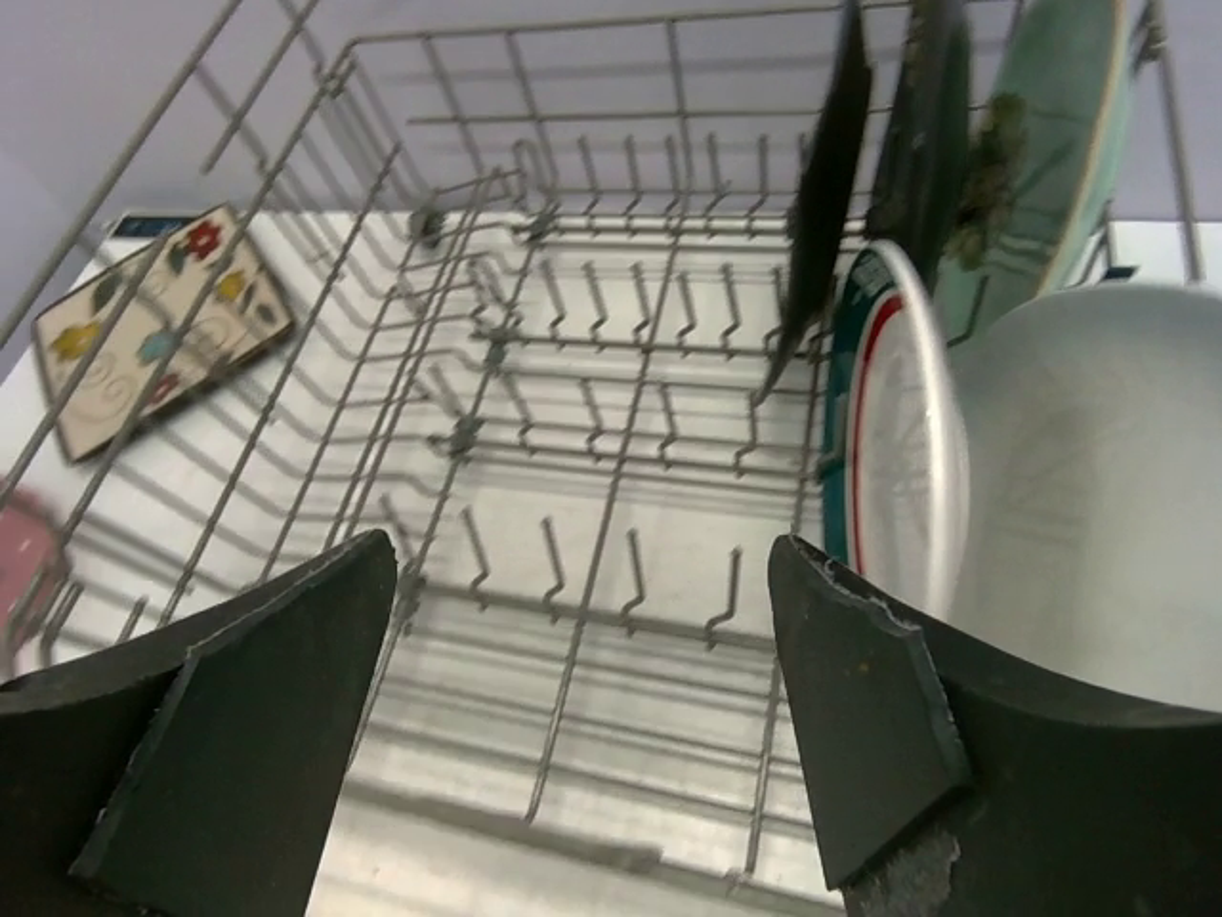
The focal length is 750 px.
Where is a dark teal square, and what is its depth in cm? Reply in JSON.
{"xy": [831, 172], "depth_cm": 31.0}
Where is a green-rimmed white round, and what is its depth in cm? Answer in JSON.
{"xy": [898, 440], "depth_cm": 32.6}
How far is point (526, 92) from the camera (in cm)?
52.7
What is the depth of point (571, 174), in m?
0.584
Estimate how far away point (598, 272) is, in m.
0.570
